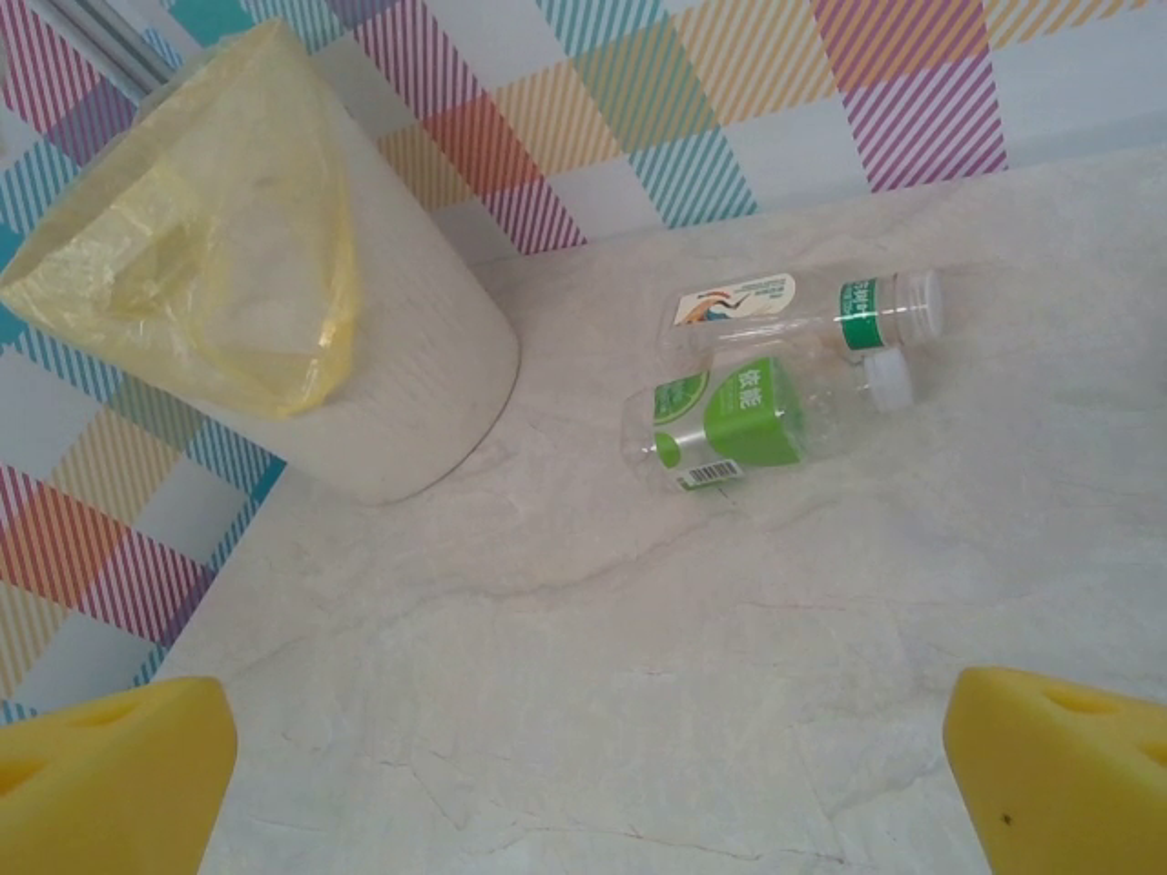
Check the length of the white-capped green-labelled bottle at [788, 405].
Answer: 16.1 centimeters.
